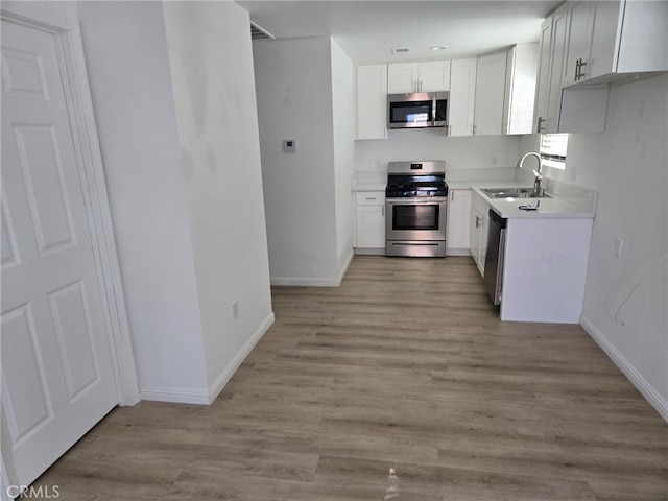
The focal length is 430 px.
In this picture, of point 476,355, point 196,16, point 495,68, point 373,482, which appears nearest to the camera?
point 373,482

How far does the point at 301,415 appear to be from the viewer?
7.96ft

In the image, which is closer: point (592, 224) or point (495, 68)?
point (592, 224)

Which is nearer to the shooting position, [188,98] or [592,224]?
[188,98]

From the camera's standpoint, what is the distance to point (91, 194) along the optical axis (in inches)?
88.0

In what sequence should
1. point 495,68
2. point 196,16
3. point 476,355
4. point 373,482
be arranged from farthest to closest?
1. point 495,68
2. point 476,355
3. point 196,16
4. point 373,482

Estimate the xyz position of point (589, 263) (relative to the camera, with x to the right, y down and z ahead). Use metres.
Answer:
(1.98, 0.10, 3.34)

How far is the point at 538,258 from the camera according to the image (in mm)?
3438

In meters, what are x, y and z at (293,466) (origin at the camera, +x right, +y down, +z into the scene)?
(-0.19, 1.03, 2.05)

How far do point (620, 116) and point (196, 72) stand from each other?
9.05 ft

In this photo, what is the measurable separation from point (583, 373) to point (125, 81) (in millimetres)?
3180

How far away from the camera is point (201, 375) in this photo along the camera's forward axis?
2525mm

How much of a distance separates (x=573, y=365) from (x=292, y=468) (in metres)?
1.99

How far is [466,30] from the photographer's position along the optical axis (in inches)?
152

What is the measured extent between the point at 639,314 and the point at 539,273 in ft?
2.96

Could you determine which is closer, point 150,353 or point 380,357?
point 150,353

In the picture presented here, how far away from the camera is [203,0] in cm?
244

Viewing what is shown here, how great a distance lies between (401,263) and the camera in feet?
17.3

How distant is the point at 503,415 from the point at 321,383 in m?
1.08

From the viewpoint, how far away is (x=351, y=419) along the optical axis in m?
2.38

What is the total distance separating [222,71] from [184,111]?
612 millimetres

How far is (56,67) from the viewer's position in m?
2.03

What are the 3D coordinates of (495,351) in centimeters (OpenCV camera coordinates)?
(116, 72, 309)
